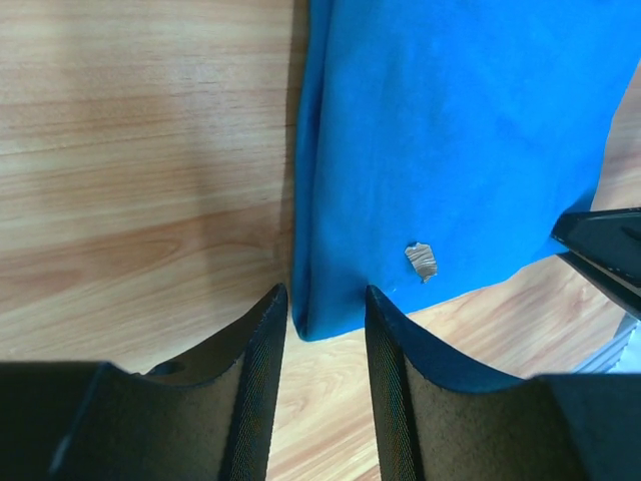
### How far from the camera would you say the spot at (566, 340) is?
I'd say 15.0 inches.

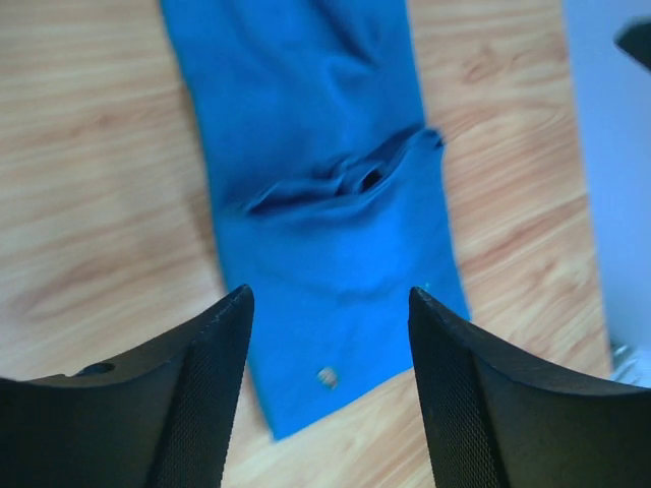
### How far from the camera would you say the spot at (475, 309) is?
I'd say 15.1 inches.

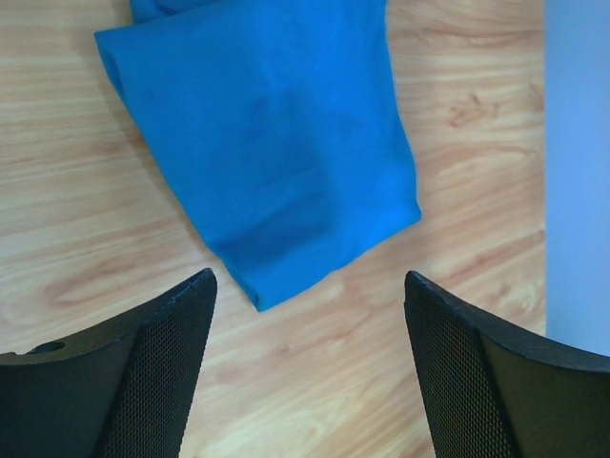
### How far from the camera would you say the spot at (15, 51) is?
I'd say 7.7 inches.

